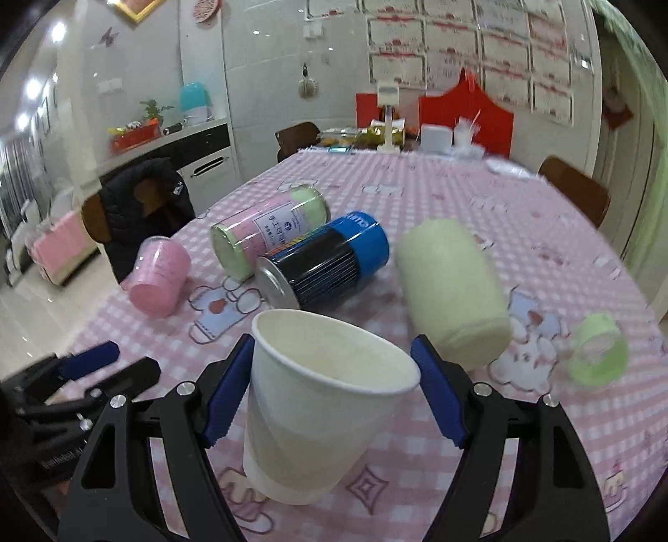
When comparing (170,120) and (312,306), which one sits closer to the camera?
(312,306)

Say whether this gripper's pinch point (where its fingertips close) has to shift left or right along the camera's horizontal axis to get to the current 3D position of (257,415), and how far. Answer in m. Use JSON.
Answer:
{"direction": "left", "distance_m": 0.031}

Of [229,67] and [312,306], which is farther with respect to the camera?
[229,67]

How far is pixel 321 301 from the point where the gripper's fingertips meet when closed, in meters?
0.07

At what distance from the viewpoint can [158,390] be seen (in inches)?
6.35

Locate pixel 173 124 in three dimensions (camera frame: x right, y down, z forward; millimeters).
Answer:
(-906, -841, 1082)

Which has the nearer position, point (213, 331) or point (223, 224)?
point (213, 331)

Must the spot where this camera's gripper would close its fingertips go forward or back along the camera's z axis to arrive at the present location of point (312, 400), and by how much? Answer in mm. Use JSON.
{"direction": "back", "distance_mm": 58}

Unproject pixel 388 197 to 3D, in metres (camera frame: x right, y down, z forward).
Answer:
(0.096, -0.129, 0.428)

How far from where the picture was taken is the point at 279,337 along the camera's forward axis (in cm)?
12.2

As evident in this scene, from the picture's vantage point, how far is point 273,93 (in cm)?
111.0

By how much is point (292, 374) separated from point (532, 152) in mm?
1451

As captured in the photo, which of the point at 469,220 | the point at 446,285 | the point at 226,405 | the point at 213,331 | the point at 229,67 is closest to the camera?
the point at 226,405

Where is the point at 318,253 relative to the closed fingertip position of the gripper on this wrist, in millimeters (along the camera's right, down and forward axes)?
(-12, -51, 69)

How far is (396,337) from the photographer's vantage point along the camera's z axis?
20.2cm

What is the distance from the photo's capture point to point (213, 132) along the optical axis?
117.5cm

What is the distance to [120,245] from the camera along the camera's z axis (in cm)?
66.9

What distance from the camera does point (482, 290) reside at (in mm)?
144

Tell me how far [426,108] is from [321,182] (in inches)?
28.17

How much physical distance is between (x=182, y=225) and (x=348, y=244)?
98.3 cm

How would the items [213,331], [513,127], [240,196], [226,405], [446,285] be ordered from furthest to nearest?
[513,127] → [240,196] → [213,331] → [446,285] → [226,405]

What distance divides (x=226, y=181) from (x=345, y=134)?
0.87 meters

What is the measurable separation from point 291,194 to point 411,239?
0.16 m

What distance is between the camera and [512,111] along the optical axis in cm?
82.1

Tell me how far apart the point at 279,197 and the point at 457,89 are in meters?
0.95

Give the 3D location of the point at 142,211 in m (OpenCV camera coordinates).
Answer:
(-0.700, -0.222, 0.740)

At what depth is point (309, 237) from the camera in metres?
0.21
